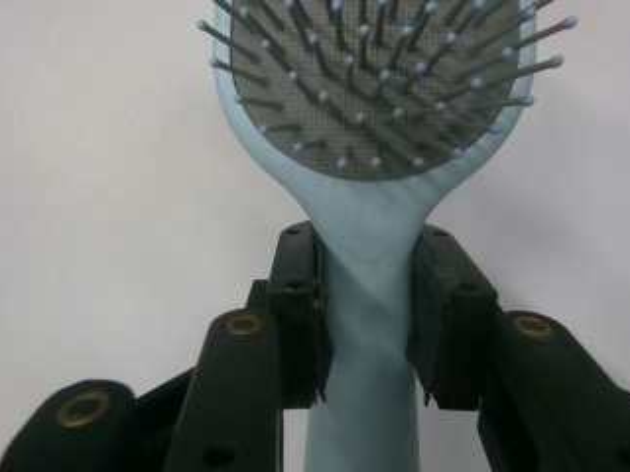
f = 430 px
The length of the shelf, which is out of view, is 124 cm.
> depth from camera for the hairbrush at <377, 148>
The camera is 0.083 meters from the hairbrush at <377, 148>.
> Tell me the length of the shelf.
The shelf is 124 cm long.
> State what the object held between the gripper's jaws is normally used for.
Brushing and detangling hair.
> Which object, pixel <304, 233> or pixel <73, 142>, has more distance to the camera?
Farther: pixel <73, 142>
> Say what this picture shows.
The picture shows a light blue paddle hairbrush between the black jaws of a gripper, against a plain whitish background.
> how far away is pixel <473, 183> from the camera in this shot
About 0.204 meters.
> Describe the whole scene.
A light blue hairbrush with a grey pad and ball-tipped bristles is positioned between the two black jaws of a gripper. The jaws are on either side of its handle, and the background is a plain, pale surface.
